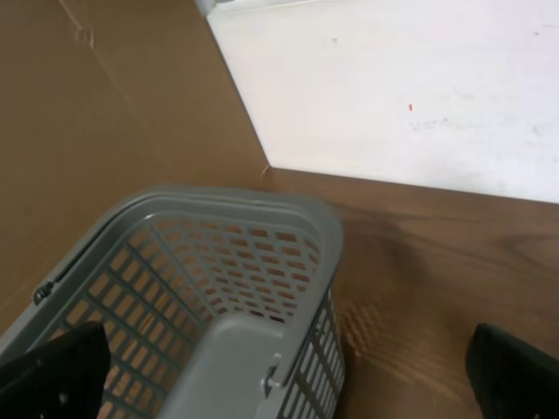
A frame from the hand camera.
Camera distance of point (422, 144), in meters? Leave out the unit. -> 0.640
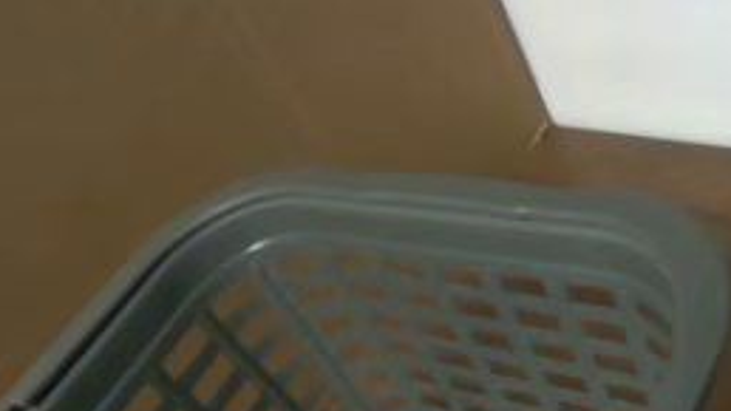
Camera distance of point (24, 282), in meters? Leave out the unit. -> 0.587
